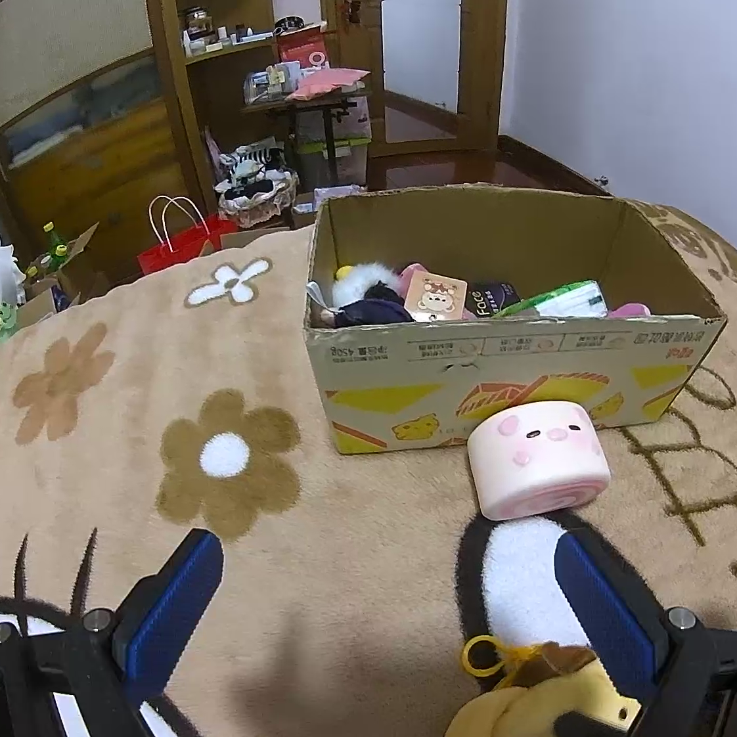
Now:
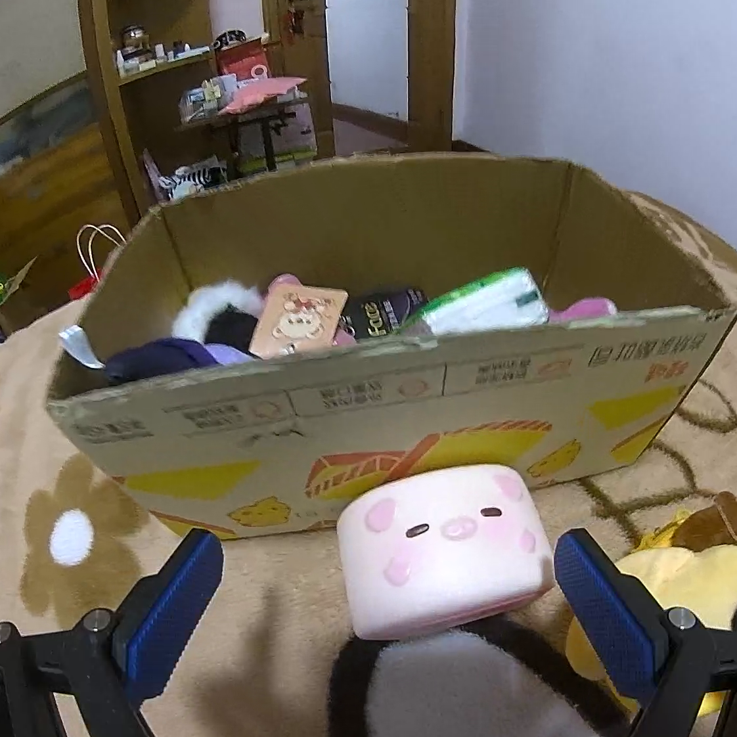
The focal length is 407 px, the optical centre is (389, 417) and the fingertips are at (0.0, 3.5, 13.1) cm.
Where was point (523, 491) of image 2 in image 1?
[589, 422]
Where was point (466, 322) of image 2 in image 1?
[558, 311]
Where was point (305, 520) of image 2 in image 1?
[442, 436]
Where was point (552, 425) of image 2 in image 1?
[609, 380]
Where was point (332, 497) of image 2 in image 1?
[470, 417]
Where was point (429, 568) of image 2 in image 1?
[540, 456]
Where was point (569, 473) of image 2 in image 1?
[614, 420]
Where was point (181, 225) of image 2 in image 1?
[341, 217]
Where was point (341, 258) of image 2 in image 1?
[454, 255]
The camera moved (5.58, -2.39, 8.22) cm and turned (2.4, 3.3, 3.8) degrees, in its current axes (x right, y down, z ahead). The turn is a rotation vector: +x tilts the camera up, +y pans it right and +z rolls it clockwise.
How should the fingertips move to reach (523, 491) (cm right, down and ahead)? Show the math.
Match in image 1: (589, 422)
Lens distortion: too large to triangulate
Depth by eye ~ 14.7 cm
Right of the camera ~ 5.1 cm
Down from the camera ~ 2.8 cm
Offset = (right, down, depth) - fingertips = (5.1, 2.8, 14.7) - (0.0, 3.5, 13.1) = (5.1, -0.7, 1.6) cm
Would the fingertips close on that exact spot? no
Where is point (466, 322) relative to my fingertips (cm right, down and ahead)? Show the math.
Match in image 1: (558, 311)
Lens distortion: too large to triangulate
Depth by eye ~ 15.0 cm
Right of the camera = (x - centre x) * depth / focal length = (466 - 389) * 15.0 / 407 = 2.8 cm
Down from the camera = (y - centre y) * depth / focal length = (322 - 417) * 15.0 / 407 = -3.5 cm
Offset = (right, down, depth) - fingertips = (2.8, -3.5, 15.0) - (0.0, 3.5, 13.1) = (2.8, -7.0, 1.9) cm
Would the fingertips close on that exact spot? no
